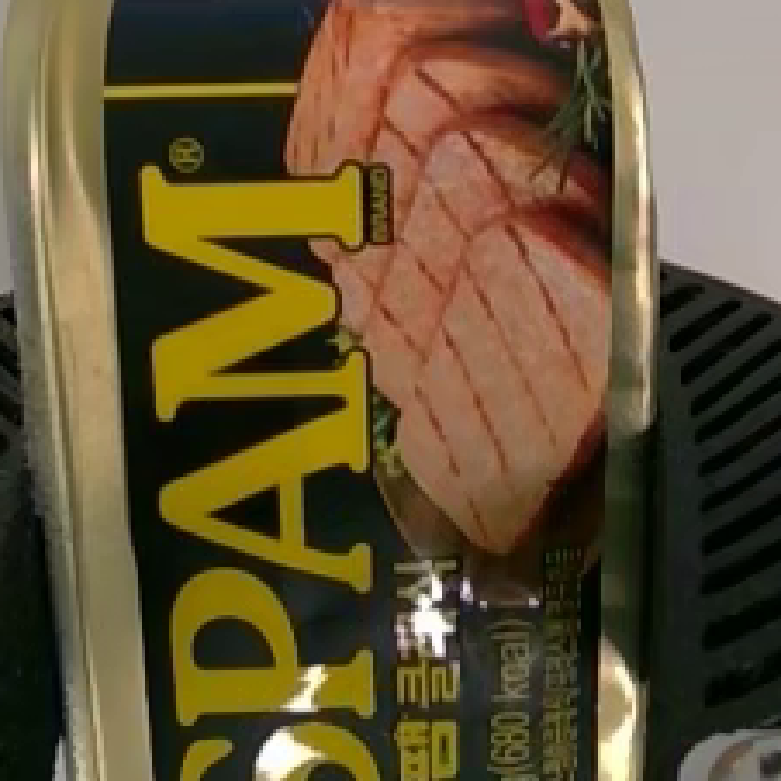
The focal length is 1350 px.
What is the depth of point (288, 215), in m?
0.100
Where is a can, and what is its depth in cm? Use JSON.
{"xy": [340, 278], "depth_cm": 10.0}
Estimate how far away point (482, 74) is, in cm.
10.1
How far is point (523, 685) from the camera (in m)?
0.107
